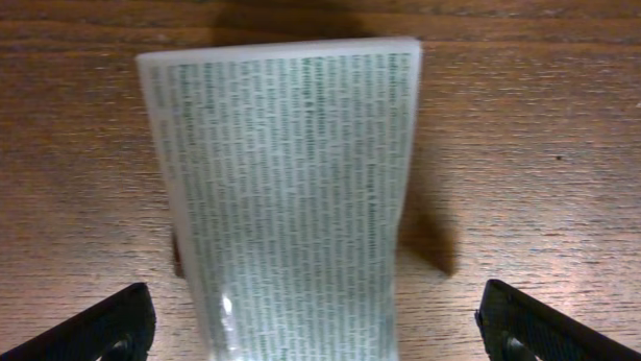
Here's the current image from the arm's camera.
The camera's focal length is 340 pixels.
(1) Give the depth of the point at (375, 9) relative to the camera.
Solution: Looks like 8.6 cm.
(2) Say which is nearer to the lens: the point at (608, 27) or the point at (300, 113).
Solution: Going with the point at (300, 113).
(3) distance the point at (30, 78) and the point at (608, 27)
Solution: My estimate is 15.4 cm.
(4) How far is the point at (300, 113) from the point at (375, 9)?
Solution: I'd say 4.2 cm.
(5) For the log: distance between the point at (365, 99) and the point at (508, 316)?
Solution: roughly 6.4 cm
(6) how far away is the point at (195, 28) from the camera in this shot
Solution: 8.7 cm or so.
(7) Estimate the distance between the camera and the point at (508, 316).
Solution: Its depth is about 8.2 cm.
